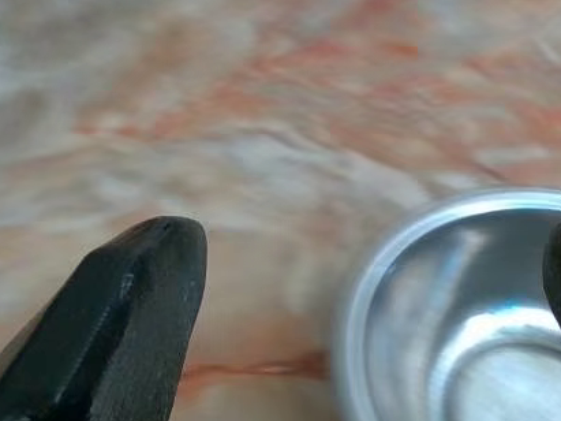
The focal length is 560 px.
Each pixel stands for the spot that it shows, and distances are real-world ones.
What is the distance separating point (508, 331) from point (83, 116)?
0.26m

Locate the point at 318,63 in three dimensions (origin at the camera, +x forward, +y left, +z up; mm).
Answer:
(353, -25, 93)

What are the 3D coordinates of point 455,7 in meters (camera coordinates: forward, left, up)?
(0.399, -0.129, 0.150)

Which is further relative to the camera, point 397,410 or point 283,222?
point 283,222

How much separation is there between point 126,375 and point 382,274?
11.3 cm

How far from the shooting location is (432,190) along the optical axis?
0.25m

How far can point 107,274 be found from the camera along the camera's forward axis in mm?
73

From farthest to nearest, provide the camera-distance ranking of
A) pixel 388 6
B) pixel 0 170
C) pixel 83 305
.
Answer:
pixel 388 6
pixel 0 170
pixel 83 305

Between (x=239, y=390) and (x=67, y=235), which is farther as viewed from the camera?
(x=67, y=235)

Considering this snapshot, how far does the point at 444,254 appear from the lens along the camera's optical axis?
7.22 inches

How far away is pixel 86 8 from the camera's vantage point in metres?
0.46

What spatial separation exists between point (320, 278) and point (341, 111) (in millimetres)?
122

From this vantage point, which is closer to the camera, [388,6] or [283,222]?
[283,222]

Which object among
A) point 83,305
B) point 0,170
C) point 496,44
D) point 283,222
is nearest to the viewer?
point 83,305

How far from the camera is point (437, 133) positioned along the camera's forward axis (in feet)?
0.94

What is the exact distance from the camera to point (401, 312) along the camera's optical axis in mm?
175

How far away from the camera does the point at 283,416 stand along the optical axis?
179mm

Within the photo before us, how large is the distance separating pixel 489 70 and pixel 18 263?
0.27 m

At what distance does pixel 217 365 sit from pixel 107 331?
13.6cm

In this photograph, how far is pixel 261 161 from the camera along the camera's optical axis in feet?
0.92

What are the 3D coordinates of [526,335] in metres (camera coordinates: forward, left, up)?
(0.186, -0.085, -0.043)

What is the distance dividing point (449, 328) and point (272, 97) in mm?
188

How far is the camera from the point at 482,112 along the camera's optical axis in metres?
0.30
